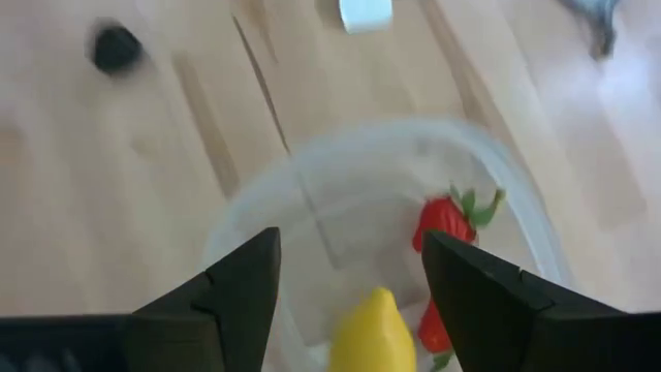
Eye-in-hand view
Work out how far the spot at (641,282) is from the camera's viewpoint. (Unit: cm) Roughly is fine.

23

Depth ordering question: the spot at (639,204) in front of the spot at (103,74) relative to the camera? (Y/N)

N

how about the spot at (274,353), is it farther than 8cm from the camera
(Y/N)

Y

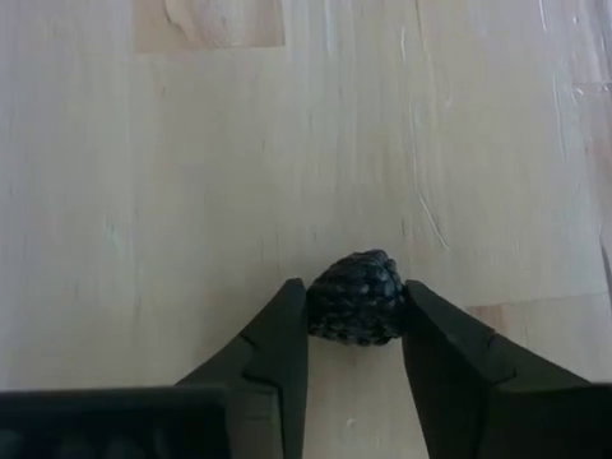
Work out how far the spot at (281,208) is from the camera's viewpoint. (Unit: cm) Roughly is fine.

11

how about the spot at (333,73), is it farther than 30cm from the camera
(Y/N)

N

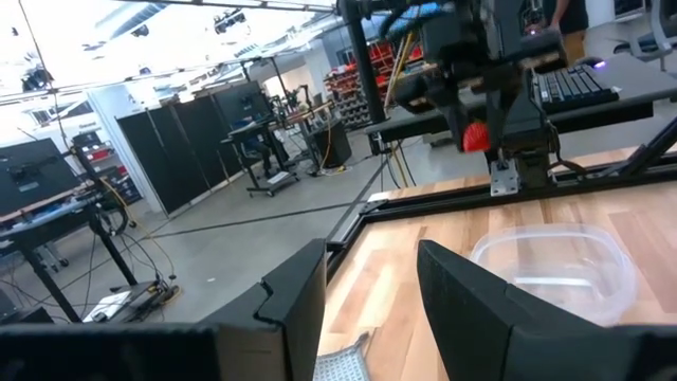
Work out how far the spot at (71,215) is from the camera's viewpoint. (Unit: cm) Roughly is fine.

281

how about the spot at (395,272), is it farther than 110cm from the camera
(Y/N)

N

